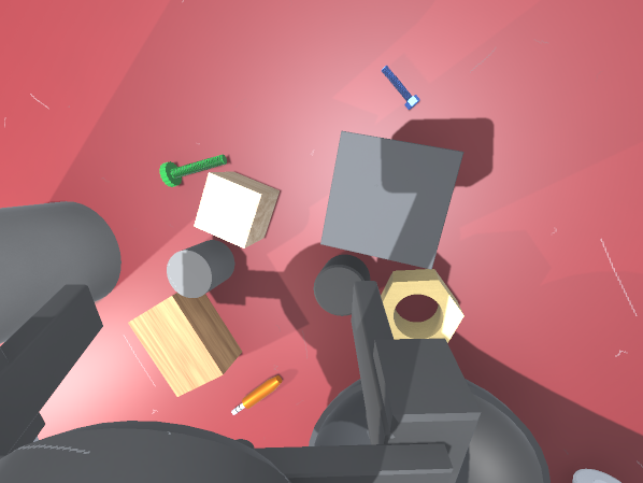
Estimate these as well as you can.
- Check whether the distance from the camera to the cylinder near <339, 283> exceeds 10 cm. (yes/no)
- Yes.
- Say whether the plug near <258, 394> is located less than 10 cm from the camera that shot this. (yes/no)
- No.
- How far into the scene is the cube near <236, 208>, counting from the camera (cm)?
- 17.4 cm.
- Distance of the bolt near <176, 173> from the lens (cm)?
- 19.9 cm.
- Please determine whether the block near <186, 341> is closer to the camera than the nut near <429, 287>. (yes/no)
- No.
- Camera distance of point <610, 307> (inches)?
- 6.9 in.
